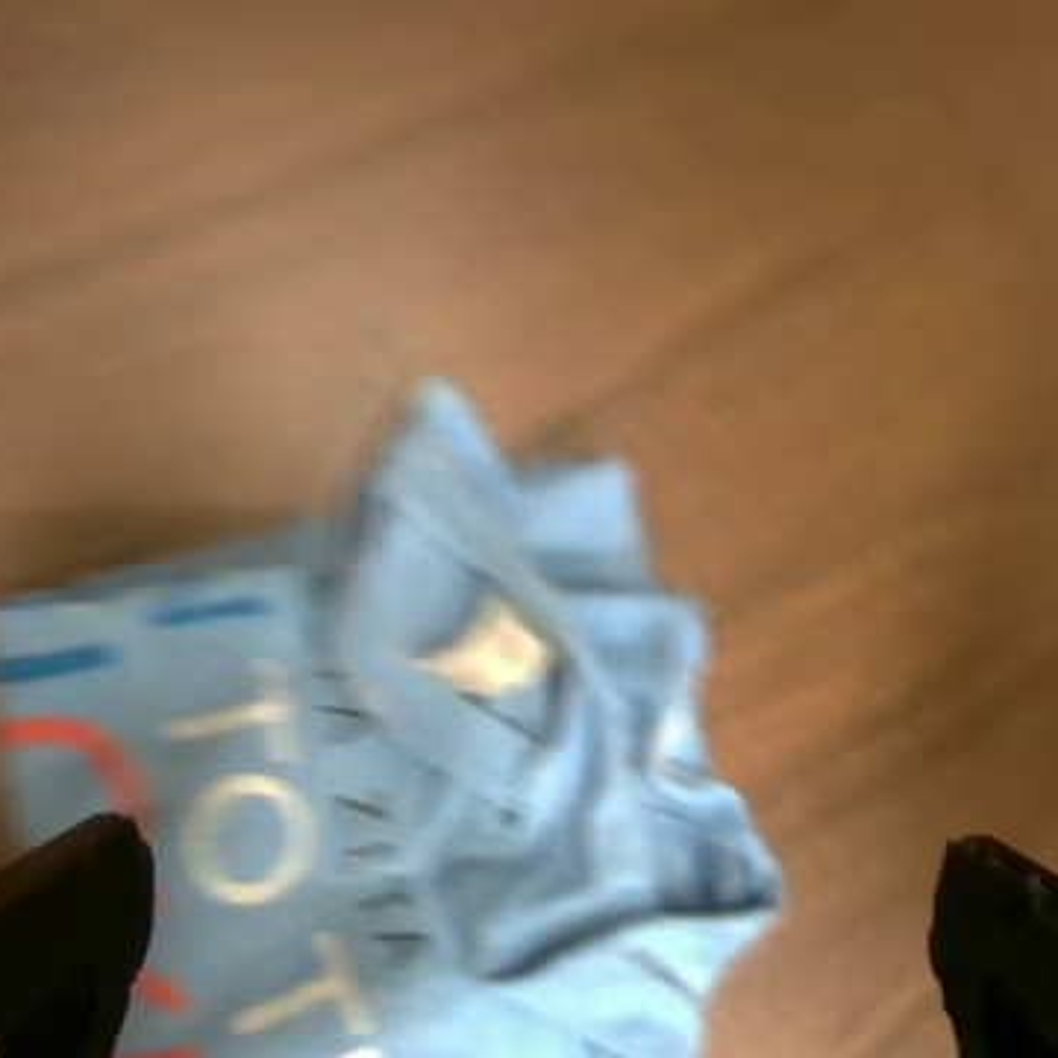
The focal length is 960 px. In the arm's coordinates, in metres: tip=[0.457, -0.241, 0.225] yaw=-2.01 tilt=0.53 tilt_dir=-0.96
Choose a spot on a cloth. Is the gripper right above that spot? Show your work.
Cloth: at (374, 703)
Spot straight below the gripper: (350, 629)
Offset right in the image ≈ 0.007 m
Offset up in the image ≈ -0.025 m
Image right, in the arm's axes = (cos(yaw), sin(yaw)) = (cos(-2.01), sin(-2.01)) = (-0.425, -0.905)
Image up, in the arm's axes = (-sin(yaw), cos(yaw)) = (0.905, -0.425)
Move = offset right × image right + offset up × image up = 0.007 × (-0.425, -0.905) + (-0.025) × (0.905, -0.425) = (-0.026, 0.004) m
Target = tip + move = (0.457, -0.241) + (-0.026, 0.004) = (0.431, -0.237) m
Distance to move = √((-0.026)² + 0.004²) = 0.026 m
Lined up (within 0.02 m)? 0.026 ≥ 0.02, so no
